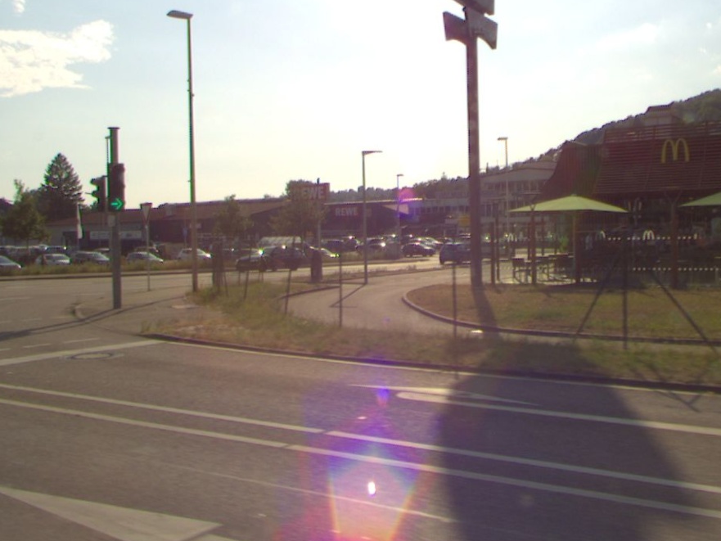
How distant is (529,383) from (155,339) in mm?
6960

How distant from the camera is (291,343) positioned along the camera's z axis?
11654 millimetres

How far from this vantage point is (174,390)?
8.55m

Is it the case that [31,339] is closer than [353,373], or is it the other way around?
[353,373]

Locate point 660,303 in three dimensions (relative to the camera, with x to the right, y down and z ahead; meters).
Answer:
(7.16, 0.74, 18.97)

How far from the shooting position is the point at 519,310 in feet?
61.6

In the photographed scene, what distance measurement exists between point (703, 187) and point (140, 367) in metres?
26.5

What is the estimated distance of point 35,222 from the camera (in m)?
46.3

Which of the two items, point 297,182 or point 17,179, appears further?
point 297,182

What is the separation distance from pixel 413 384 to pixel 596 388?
1.92m

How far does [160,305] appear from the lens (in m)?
19.5

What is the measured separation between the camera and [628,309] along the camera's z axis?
17923 mm

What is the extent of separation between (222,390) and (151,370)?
1.68 m

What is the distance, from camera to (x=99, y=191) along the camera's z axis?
19092 mm

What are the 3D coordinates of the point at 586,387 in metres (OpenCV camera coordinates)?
(2.36, 1.18, 8.38)

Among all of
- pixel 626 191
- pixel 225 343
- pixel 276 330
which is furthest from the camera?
pixel 626 191

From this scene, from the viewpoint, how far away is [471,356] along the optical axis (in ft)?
33.3

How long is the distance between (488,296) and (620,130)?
15.2m

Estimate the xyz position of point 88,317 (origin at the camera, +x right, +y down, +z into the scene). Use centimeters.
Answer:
(-586, 96, 1762)

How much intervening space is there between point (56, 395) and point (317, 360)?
3416 mm

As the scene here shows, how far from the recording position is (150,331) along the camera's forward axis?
14120mm

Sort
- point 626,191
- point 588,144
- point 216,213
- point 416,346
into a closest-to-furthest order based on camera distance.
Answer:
point 416,346, point 626,191, point 588,144, point 216,213

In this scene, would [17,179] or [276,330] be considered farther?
[17,179]
